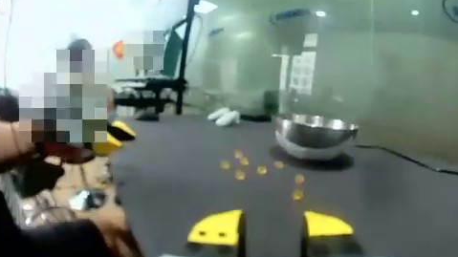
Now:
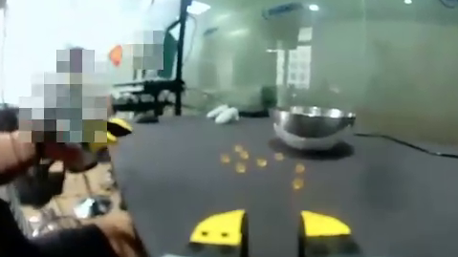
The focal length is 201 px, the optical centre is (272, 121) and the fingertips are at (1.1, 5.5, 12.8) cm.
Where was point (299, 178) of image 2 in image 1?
[299, 189]
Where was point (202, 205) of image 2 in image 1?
[201, 207]
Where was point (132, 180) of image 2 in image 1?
[130, 176]
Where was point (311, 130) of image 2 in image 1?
[313, 141]
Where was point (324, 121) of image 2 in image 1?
[326, 133]
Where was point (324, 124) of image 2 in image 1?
[326, 136]
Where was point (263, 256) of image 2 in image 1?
out of view
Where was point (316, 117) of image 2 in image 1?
[318, 128]
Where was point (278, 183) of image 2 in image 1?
[278, 191]
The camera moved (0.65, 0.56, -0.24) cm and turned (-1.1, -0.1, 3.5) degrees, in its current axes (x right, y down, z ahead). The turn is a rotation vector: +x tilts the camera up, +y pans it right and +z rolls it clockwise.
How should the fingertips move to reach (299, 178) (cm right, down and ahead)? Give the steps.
Same point in image 1: (299, 189)
Lens distortion: small
Corrected for the turn = (299, 189) rotated by (1.1, 0.1, -3.5) degrees = (303, 183)
Parallax in y = 183 − 178 = 5 px, too small to triangulate
Estimated depth ≈ 30.8 cm
Right of the camera ≈ 4.3 cm
Down from the camera ≈ 9.0 cm
From the fingertips = (right, down, depth) − fingertips = (4.3, 9.0, 30.8) − (1.1, 5.5, 12.8) = (3.2, 3.5, 18.0) cm
Between the fingers? no
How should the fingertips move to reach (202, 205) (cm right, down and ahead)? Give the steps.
Same point in image 1: (201, 207)
Lens distortion: too large to triangulate
Estimated depth ≈ 21.4 cm
Right of the camera ≈ -8.4 cm
Down from the camera ≈ 10.1 cm
From the fingertips = (right, down, depth) − fingertips = (-8.4, 10.1, 21.4) − (1.1, 5.5, 12.8) = (-9.5, 4.6, 8.6) cm
Between the fingers? no
